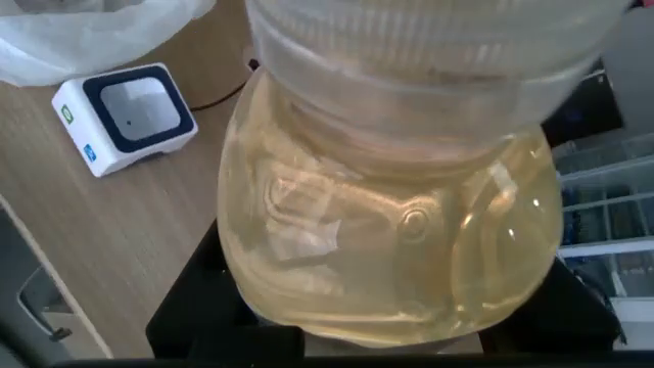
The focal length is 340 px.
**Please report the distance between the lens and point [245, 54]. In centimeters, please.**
57 cm

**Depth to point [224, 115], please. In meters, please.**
0.50 m

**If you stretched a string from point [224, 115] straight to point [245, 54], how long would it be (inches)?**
5 in

